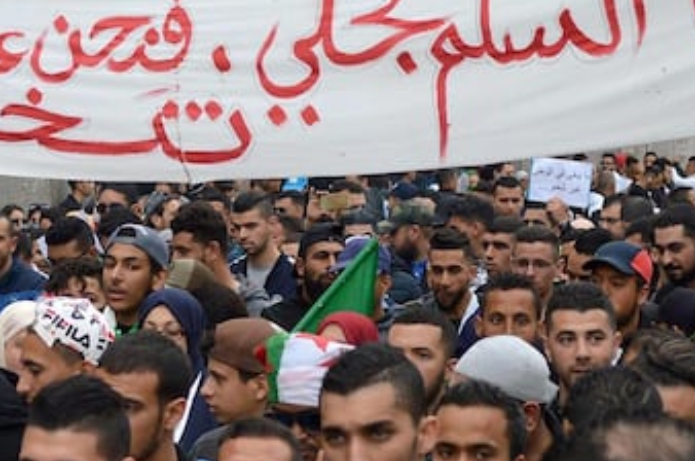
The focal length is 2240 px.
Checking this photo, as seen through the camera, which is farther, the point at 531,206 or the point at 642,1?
the point at 531,206

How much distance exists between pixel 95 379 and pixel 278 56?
12.7 feet

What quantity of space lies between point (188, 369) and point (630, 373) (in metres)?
1.32

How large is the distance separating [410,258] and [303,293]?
224 centimetres

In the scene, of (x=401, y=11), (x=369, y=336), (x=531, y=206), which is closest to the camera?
(x=369, y=336)

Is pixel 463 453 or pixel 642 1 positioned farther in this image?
pixel 642 1

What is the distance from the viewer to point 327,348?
6304mm

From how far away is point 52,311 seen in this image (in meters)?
6.71

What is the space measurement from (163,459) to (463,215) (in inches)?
253

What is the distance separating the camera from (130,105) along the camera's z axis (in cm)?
882

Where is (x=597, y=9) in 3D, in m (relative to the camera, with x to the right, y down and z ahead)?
(0.94, -0.84, 8.51)

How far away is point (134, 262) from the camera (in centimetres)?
879

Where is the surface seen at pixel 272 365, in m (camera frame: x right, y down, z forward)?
(-0.21, 0.38, 6.41)

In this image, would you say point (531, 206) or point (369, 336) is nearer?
point (369, 336)

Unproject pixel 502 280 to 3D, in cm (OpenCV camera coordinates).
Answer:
(58, 19, 845)

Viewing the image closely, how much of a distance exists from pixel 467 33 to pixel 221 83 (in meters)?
0.99

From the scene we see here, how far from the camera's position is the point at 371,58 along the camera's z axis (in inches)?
342

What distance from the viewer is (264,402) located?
21.8ft

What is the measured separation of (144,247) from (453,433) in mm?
3781

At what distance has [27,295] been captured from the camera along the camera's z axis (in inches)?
407

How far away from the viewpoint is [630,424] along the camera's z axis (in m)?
3.94

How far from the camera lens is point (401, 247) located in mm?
12586

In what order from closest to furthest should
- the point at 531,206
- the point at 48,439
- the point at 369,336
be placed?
the point at 48,439, the point at 369,336, the point at 531,206
